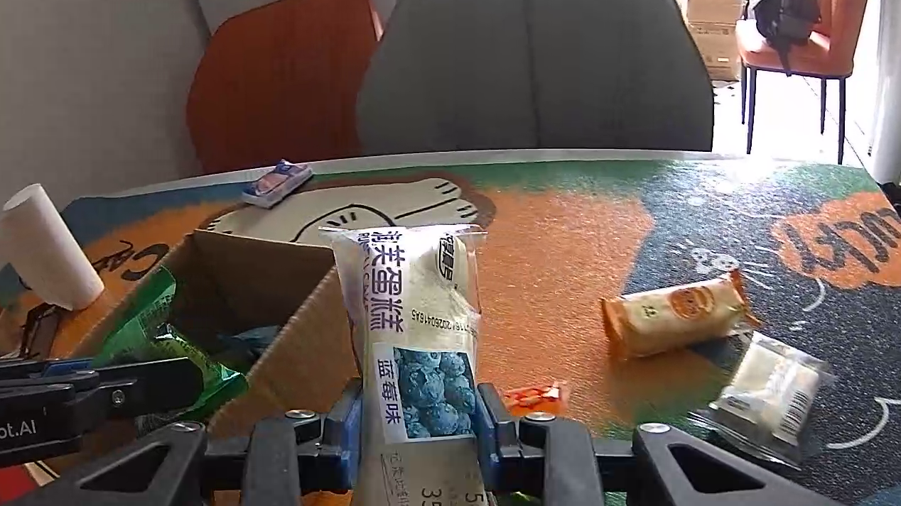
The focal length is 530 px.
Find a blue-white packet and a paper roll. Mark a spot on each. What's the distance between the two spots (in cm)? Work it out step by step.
Blue-white packet: pixel (276, 182), depth ≈ 58.5 cm
Paper roll: pixel (51, 248), depth ≈ 46.5 cm
Difference in the image plane ≈ 24.2 cm
Depth difference = 58.5 - 46.5 = 12.0 cm
Straight-line distance = sqrt(difference in the image plane^2 + depth difference^2) = sqrt(24.2^2 + 12.0^2) = 27.0 cm
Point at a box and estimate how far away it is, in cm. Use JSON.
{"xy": [282, 343], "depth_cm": 24.5}
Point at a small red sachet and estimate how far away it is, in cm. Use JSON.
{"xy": [533, 397], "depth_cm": 28.1}
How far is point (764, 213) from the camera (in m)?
0.382
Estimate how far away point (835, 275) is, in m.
0.313
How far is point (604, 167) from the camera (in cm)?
48.6
